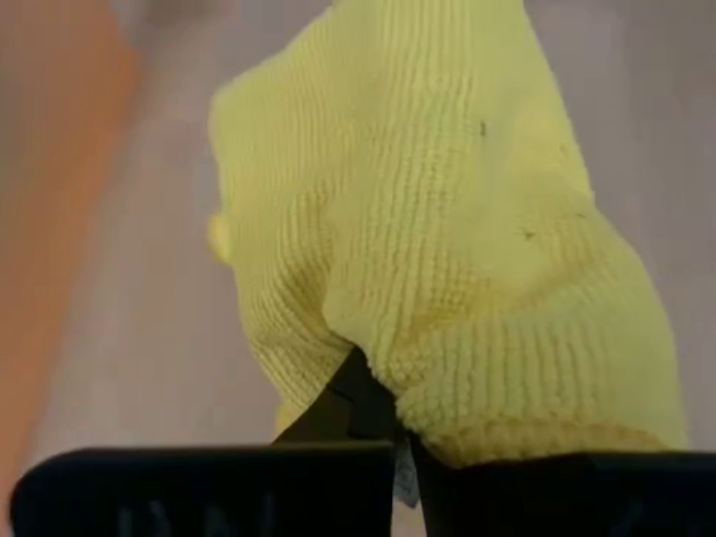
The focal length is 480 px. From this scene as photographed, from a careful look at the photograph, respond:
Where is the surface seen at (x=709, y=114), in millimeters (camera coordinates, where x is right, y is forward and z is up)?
(143, 194, 63)

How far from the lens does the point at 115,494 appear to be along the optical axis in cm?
3.5

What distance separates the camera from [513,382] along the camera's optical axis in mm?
69

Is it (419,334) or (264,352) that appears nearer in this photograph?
(419,334)

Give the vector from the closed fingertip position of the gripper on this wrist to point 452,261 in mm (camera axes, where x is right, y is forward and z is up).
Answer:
(6, -25, 21)

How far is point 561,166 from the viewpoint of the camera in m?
0.10

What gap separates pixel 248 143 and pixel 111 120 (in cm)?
14.3

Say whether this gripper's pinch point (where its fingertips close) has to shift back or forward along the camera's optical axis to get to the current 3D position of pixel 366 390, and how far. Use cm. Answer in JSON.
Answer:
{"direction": "back", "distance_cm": 3.5}

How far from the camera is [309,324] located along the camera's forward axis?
108 millimetres

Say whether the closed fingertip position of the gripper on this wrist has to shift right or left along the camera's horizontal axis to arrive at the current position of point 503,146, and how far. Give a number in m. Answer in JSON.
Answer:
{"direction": "right", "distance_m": 0.019}

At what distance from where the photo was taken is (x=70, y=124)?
0.23m

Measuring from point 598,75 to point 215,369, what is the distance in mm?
203

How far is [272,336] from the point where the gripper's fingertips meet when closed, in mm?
31

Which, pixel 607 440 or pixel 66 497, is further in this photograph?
pixel 607 440

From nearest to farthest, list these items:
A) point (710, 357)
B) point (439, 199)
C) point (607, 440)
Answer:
point (607, 440), point (439, 199), point (710, 357)

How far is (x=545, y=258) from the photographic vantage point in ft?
0.28

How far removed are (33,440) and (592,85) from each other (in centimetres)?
27.5

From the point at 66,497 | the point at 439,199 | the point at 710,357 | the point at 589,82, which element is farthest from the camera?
the point at 589,82

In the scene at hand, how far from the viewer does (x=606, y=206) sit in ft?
0.62

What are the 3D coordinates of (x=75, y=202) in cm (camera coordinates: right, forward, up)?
(-13.2, 22.4, 3.1)

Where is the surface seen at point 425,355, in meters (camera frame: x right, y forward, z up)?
(0.011, 0.076, -0.014)

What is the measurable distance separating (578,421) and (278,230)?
76 mm

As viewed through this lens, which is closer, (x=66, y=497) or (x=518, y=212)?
(x=66, y=497)

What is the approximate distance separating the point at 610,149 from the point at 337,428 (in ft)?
0.60

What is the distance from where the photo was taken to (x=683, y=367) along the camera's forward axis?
16.5 centimetres

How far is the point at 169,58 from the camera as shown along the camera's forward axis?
0.813 ft

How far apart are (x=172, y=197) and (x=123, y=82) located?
7.4 centimetres
